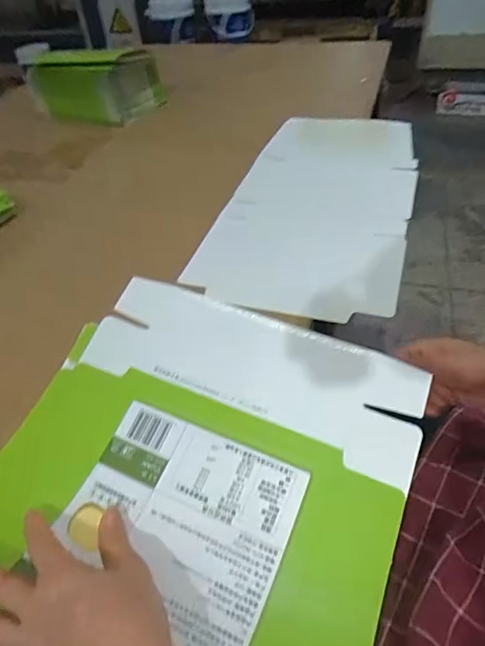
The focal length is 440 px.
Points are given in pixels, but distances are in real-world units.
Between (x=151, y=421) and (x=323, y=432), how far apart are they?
0.141m

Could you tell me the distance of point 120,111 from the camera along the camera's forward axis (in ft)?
3.529

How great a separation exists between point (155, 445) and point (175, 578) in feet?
0.318

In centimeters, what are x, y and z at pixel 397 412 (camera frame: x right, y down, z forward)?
(12.2, 7.0, 34.2)

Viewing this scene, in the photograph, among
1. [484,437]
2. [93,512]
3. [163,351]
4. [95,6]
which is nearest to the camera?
[93,512]

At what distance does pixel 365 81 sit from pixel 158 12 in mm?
1345

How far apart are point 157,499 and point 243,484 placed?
6.6 cm

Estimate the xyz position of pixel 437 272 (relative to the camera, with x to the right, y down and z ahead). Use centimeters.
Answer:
(73.5, -18.8, 163.9)

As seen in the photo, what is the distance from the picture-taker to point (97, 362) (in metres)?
0.393

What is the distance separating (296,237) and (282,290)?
0.328ft

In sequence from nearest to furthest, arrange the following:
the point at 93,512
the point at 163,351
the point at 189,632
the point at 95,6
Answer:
the point at 189,632 → the point at 93,512 → the point at 163,351 → the point at 95,6

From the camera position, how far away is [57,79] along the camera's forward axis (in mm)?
1018

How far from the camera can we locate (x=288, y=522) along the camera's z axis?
311 millimetres

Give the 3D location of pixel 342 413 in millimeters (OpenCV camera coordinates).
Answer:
(79, 72, 346)

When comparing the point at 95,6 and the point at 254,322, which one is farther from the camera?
the point at 95,6

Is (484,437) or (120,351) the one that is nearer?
(120,351)

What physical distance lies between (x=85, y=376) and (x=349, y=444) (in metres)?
0.232

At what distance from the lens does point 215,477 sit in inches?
13.11

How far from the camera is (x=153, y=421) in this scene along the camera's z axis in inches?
14.23

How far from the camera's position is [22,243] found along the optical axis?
0.961 metres

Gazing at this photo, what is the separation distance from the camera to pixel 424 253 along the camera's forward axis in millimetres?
1701

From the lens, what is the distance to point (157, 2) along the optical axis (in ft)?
7.764

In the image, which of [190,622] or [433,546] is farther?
[433,546]
